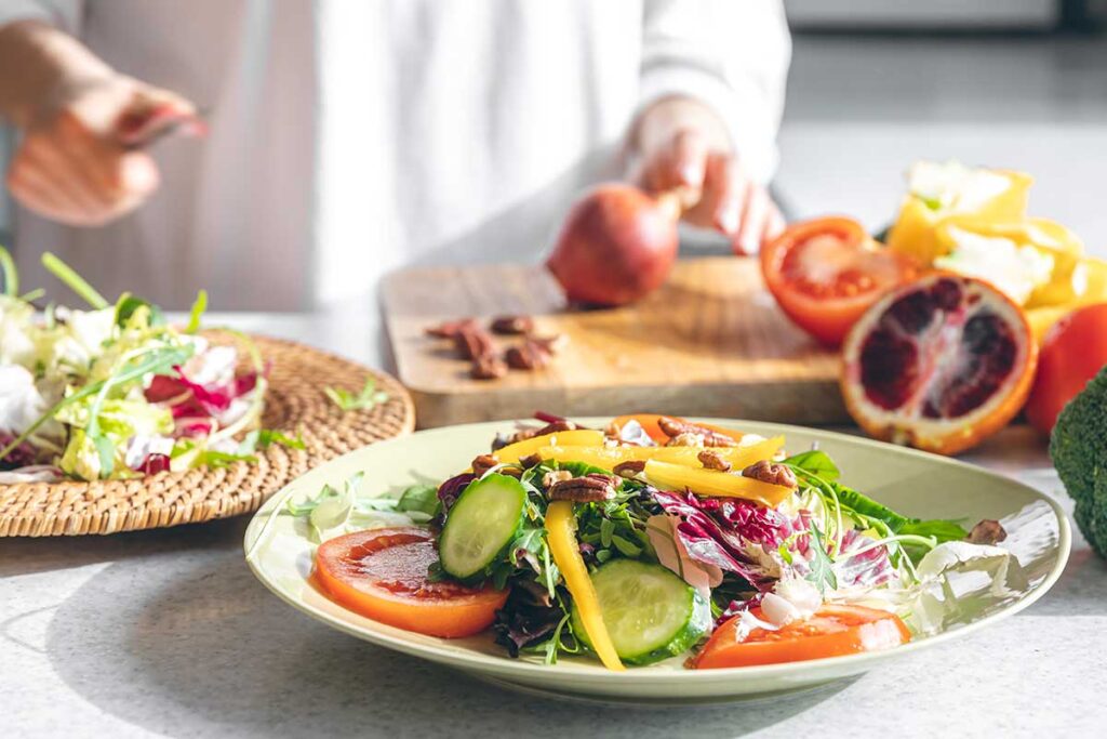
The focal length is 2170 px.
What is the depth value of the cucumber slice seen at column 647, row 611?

65.7 centimeters from the camera.

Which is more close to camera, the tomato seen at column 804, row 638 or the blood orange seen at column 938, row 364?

the tomato

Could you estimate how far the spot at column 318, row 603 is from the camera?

Roughly 66.8 centimeters.

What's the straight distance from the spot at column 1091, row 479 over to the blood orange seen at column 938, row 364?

It comes to 16.6 centimeters.

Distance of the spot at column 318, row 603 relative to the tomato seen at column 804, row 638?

Somewhere around 14.9 centimeters.

